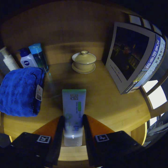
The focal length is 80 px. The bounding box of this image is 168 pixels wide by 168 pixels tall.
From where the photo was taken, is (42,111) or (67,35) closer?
(42,111)

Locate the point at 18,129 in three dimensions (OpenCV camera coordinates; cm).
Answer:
(-19.7, 16.4, 12.5)

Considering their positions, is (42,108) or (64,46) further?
(64,46)

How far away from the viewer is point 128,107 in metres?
0.210

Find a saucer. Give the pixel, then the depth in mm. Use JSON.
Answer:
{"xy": [83, 71], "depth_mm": 272}

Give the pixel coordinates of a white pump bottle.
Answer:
(9, 60)

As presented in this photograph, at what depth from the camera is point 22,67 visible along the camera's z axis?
0.274m

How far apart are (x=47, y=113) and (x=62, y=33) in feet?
1.000

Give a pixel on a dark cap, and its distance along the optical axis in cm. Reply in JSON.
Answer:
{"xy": [23, 52], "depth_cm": 17.8}

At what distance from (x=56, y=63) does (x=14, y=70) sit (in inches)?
7.32

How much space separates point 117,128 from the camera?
167 mm

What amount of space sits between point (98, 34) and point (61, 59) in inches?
7.86

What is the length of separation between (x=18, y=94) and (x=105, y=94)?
0.862 feet

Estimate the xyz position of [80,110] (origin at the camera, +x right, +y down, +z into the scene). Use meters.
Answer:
(-0.006, 0.051, 0.125)

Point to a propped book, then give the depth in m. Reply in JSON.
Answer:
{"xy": [133, 58], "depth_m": 0.162}

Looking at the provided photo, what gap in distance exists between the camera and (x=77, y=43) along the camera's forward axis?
0.259m

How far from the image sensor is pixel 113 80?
0.912ft

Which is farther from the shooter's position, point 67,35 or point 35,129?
point 67,35

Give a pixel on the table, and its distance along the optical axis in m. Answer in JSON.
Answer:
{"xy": [108, 102], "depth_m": 0.219}

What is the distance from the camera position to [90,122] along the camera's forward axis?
0.351 ft

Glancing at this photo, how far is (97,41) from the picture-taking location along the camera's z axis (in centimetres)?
26.5

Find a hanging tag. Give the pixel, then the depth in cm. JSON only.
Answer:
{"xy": [39, 92], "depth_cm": 19.4}

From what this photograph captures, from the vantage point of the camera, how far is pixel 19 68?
0.678 feet
